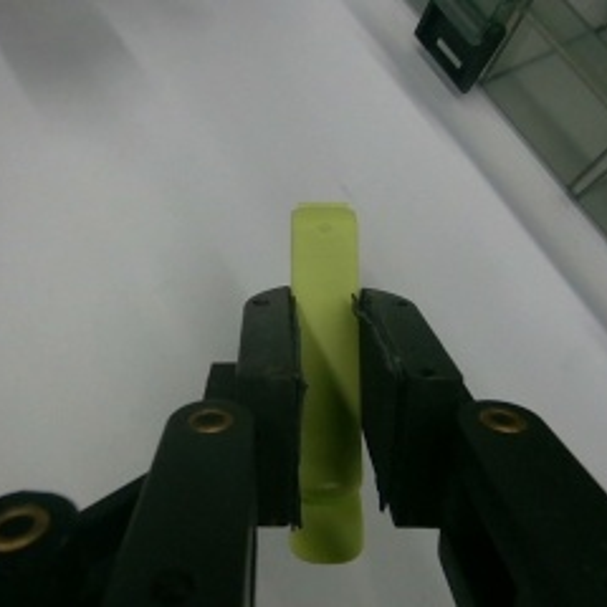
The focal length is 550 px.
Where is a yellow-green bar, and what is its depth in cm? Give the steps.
Location: (327, 542)
Opposite edges: (326, 203), (326, 562)
Apparent size = 562 − 203 = 359 px
Physical size ≈ 6.6 cm
Depth = focal length × physical size ÷ apparent size = 550 × 6.6 ÷ 359 = 10.1 cm
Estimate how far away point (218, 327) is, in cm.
14.5
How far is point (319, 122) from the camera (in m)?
0.171
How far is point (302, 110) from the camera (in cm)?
17.3
